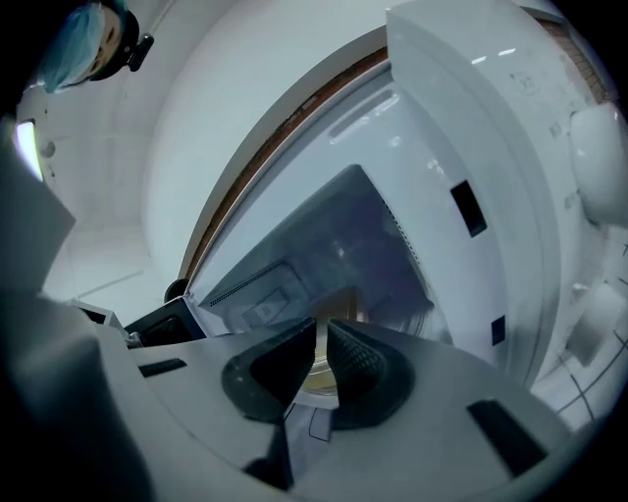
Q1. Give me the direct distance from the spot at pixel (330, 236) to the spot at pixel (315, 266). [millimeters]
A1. The distance is about 98 millimeters.

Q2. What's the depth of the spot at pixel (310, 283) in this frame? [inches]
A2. Roughly 16.5 inches from the viewpoint.

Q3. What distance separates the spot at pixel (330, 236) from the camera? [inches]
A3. Looks like 14.0 inches.

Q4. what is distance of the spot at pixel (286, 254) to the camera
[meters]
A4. Roughly 0.405 meters from the viewpoint.

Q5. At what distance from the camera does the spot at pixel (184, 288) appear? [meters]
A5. 0.575 meters, roughly.

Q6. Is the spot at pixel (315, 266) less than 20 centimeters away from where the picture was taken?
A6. No.

